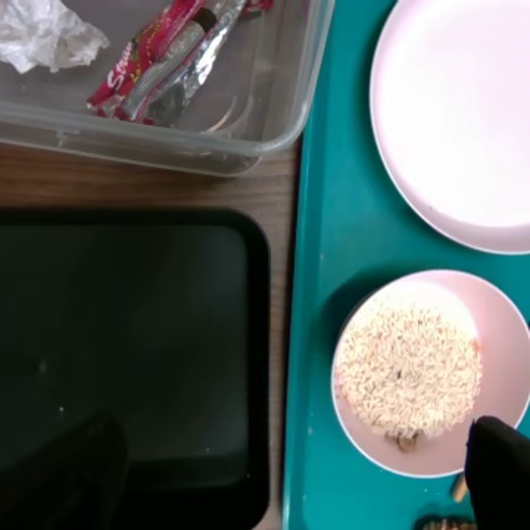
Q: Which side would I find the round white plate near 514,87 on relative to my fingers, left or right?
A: right
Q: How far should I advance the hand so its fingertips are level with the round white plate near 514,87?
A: 25.7 cm
